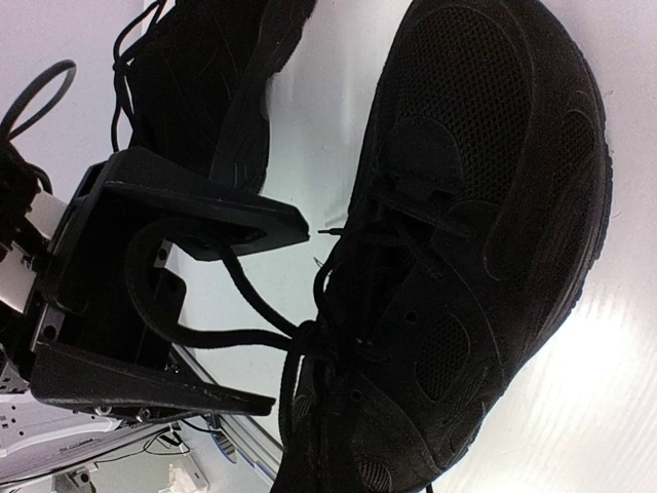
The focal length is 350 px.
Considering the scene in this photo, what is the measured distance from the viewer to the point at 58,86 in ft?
1.373

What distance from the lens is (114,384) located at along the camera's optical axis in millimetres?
89

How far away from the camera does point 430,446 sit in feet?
0.370

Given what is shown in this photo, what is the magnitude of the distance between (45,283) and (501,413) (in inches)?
9.06

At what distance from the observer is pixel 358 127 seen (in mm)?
203

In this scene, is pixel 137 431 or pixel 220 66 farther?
pixel 137 431

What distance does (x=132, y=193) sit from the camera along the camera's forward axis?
12.0 centimetres

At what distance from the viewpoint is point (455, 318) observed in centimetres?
10.3

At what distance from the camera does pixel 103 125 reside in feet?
1.616

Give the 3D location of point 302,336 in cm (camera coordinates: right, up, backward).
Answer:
(-0.6, -3.0, -11.8)

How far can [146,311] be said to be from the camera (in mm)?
102

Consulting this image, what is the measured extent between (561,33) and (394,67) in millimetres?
60

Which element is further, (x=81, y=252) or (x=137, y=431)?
(x=137, y=431)

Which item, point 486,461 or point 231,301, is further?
point 231,301

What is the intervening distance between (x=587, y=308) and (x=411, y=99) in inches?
4.78

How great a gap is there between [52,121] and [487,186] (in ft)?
2.013

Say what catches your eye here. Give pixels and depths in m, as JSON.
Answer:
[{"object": "dark shoe", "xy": [482, 236], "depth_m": 0.096}]

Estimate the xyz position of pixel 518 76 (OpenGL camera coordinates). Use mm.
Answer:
(57, 49, -83)
